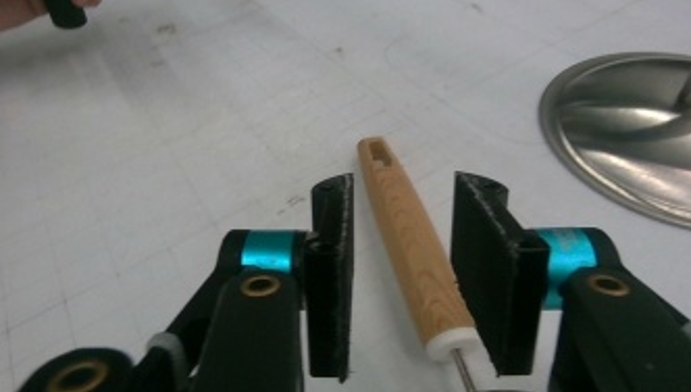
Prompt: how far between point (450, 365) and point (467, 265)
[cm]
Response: approx 9.0 centimetres

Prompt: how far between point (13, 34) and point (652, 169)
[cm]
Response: approx 49.9 centimetres

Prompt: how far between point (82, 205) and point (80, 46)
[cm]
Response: approx 19.7 centimetres

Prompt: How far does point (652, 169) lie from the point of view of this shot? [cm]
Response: Roughly 21.5 centimetres from the viewpoint.

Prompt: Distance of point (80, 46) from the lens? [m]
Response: Estimated at 0.376 metres.

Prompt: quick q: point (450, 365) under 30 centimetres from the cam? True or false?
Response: true

